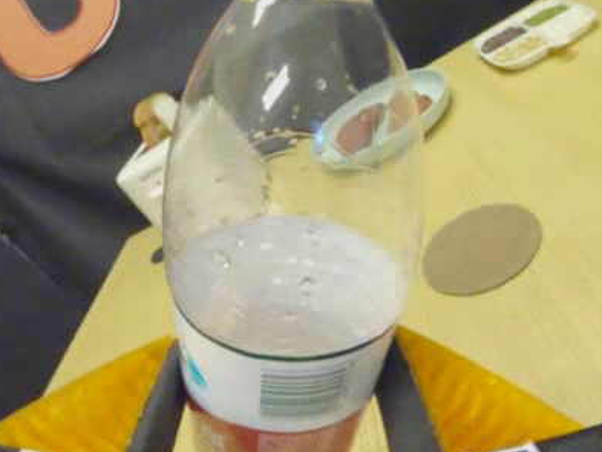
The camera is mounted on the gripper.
Guess how far the bottle at column 291, row 189 is from the lens. No need to be exact.
4 in
Please give distance of the small greenish dish at column 386, row 117 from the round brown coaster at column 481, row 252. No need to be exact.
13 in
Given the small greenish dish at column 386, row 117 and the round brown coaster at column 481, row 252, return the one closer to the camera.
the small greenish dish
how far is it the bottle at column 291, row 189 to the white divided tray at column 535, row 31
No need to be exact.
26 in
How far is the white divided tray at column 535, row 31 from where the picture was taken? No need to be exact.
23 in
Estimate how far from the lens the spot at column 37, row 55 is. No need to be exact.
30 in
Tell me if the spot at column 345, row 345 is nearer to the camera than 2.9 in. True or false?
false
How far away does the spot at column 371, row 104 sit from the point where this was shot? No need to be exact.
3 in
